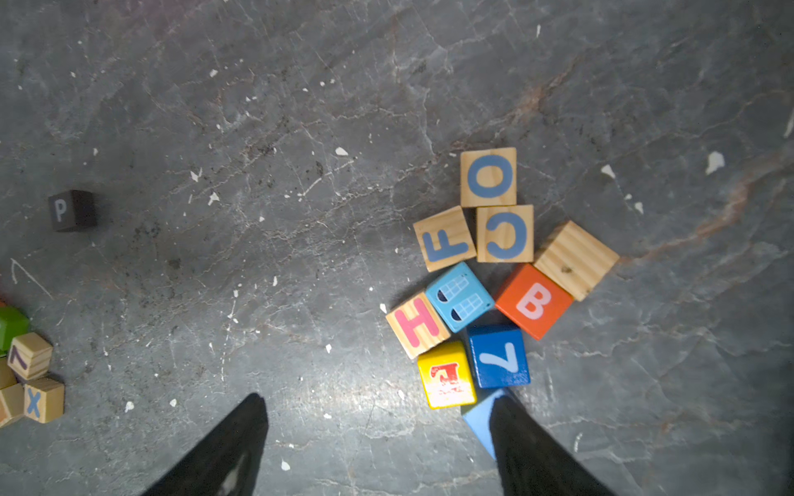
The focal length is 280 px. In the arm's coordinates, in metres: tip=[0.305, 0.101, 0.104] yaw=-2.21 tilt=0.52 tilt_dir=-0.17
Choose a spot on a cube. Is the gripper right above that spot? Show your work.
Cube: at (445, 370)
Going straight down, the gripper lands at: (416, 335)
Offset right in the image ≈ 0.018 m
Offset up in the image ≈ -0.018 m
Image right, in the arm's axes = (cos(yaw), sin(yaw)) = (cos(-2.21), sin(-2.21)) = (-0.597, -0.803)
Image up, in the arm's axes = (-sin(yaw), cos(yaw)) = (0.803, -0.597)
Move = offset right × image right + offset up × image up = 0.018 × (-0.597, -0.803) + (-0.018) × (0.803, -0.597) = (-0.025, -0.004) m
Goal = tip + move = (0.305, 0.101) + (-0.025, -0.004) = (0.280, 0.097) m
Length of the move = √((-0.025)² + (-0.004)²) = 0.025 m
Lined up (within 0.02 m)? 0.025 ≥ 0.02, so no
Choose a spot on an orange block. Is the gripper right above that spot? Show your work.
Orange block: at (530, 298)
Going straight down, the gripper lands at: (416, 335)
Offset right in the image ≈ 0.064 m
Offset up in the image ≈ 0.024 m
Image right, in the arm's axes = (cos(yaw), sin(yaw)) = (cos(-2.21), sin(-2.21)) = (-0.597, -0.803)
Image up, in the arm's axes = (-sin(yaw), cos(yaw)) = (0.803, -0.597)
Move = offset right × image right + offset up × image up = 0.064 × (-0.597, -0.803) + 0.024 × (0.803, -0.597) = (-0.019, -0.066) m
Goal = tip + move = (0.305, 0.101) + (-0.019, -0.066) = (0.286, 0.035) m
Length of the move = √((-0.019)² + (-0.066)²) = 0.069 m
Lined up (within 0.02 m)? 0.069 ≥ 0.02, so no
